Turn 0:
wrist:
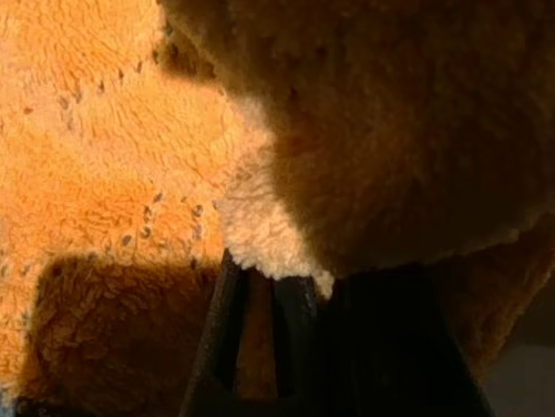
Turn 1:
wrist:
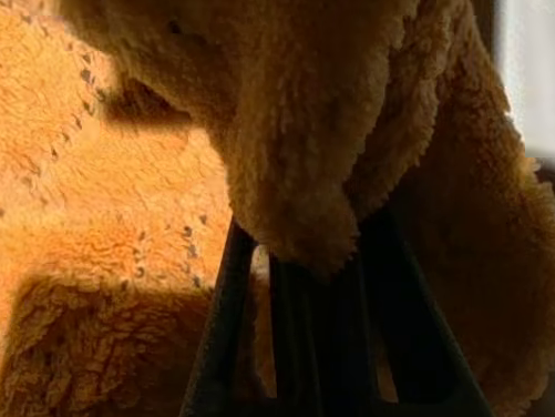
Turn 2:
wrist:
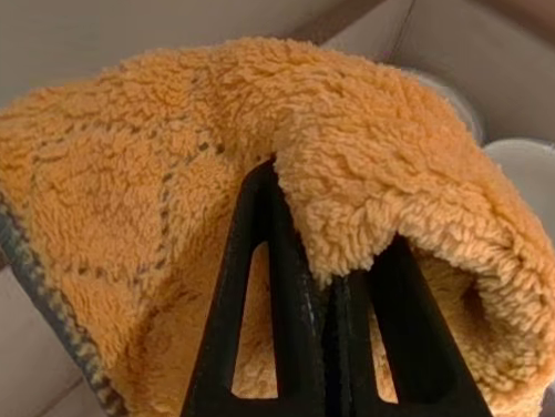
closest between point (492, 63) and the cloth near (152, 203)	cloth near (152, 203)
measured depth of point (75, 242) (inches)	5
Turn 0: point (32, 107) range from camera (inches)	5
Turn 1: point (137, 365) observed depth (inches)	5
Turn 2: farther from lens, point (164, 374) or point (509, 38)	point (509, 38)
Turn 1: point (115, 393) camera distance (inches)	5
